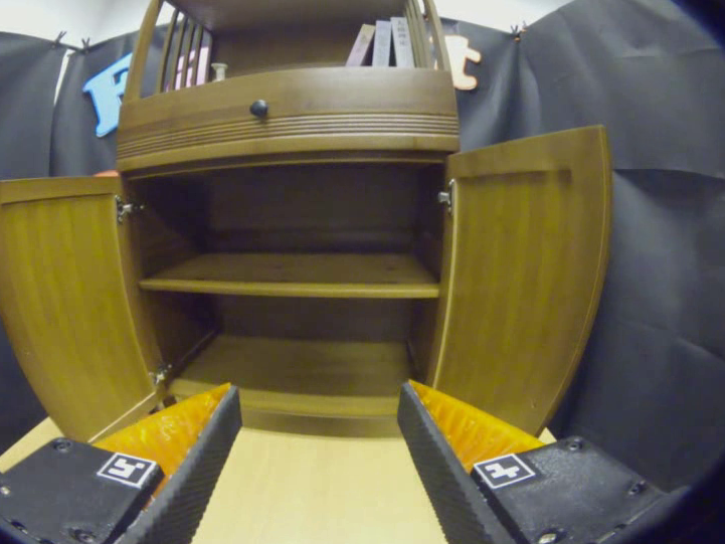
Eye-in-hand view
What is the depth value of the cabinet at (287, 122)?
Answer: 16.0 in.
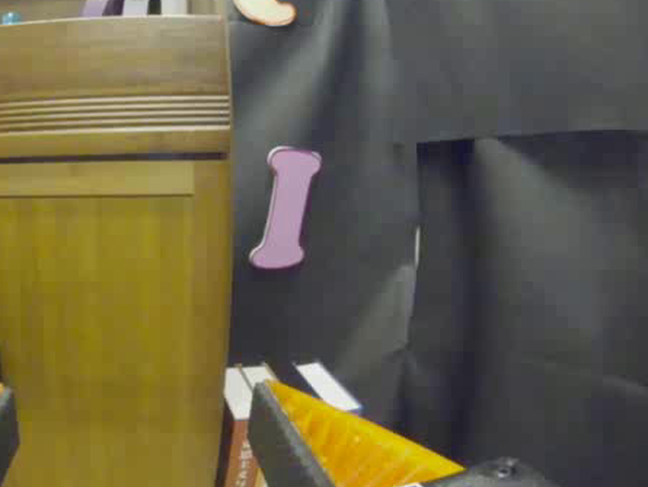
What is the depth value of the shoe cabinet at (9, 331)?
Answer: 14.7 in.
